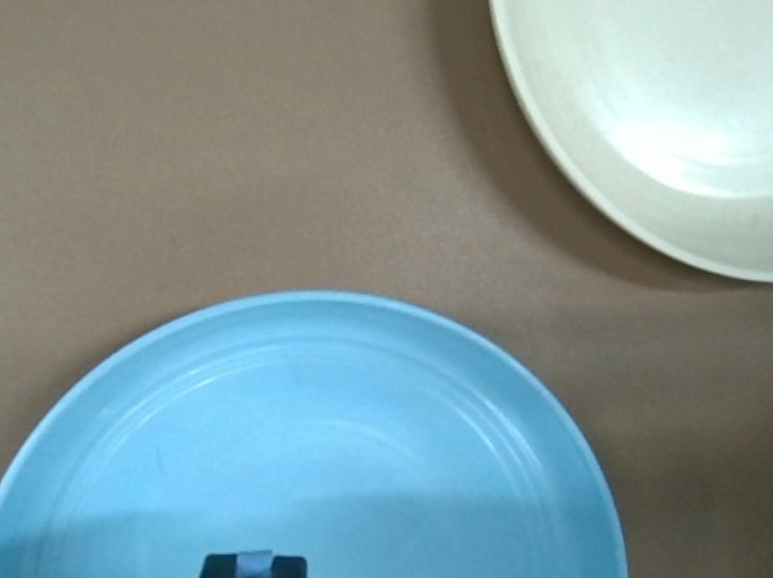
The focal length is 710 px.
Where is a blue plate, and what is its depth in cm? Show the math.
Position in the image: (351, 431)
Edges: (11, 465), (619, 532)
Size in pixels = √((619 − 11)² + (532 − 465)²) = 612 px
True size ≈ 18.1 cm
Depth = focal length × true size / size in pixels = 710 × 18.1 / 612 = 21.0 cm
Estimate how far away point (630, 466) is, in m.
0.246
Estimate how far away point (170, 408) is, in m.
0.216
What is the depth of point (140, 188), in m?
0.219
